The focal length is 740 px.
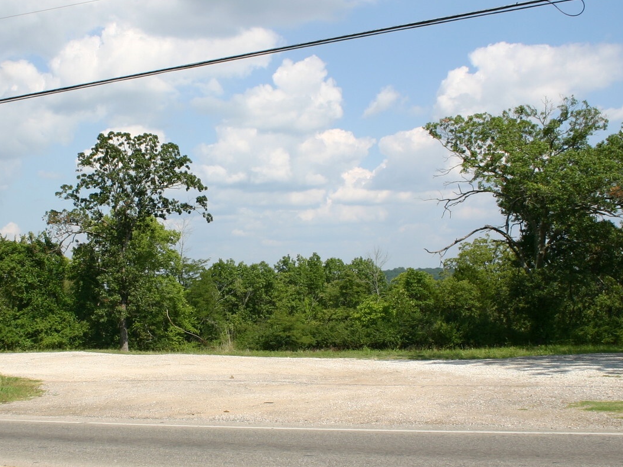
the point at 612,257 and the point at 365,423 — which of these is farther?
the point at 612,257

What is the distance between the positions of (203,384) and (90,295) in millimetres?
27320

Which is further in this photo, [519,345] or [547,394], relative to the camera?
[519,345]

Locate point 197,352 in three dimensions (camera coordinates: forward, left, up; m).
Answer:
(36.48, 5.76, -6.00)

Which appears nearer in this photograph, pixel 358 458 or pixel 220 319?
pixel 358 458

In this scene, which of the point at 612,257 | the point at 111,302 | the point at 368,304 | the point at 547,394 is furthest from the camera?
the point at 368,304

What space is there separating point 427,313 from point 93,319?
19.4m

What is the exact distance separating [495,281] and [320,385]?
19395 millimetres

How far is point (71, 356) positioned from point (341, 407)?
20.4 meters

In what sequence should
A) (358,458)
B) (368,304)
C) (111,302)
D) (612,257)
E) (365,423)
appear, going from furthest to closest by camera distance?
(368,304), (111,302), (612,257), (365,423), (358,458)

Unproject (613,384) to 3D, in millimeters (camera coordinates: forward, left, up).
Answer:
(16033, -6231, -3157)

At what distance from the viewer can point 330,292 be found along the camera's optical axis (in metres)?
70.1

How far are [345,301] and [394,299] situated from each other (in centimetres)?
2390

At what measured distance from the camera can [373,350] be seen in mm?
33241

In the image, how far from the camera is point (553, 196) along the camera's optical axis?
30.8 metres

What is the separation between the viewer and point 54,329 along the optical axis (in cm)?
4188

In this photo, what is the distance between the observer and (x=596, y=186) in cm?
3045

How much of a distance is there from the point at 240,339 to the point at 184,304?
10559 millimetres

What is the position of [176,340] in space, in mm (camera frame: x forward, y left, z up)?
(45285, 8464, -6759)

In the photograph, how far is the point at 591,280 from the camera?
31.8 meters

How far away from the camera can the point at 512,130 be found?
32.5m

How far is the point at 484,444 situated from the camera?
9.00 m

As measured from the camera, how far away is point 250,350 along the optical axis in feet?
112
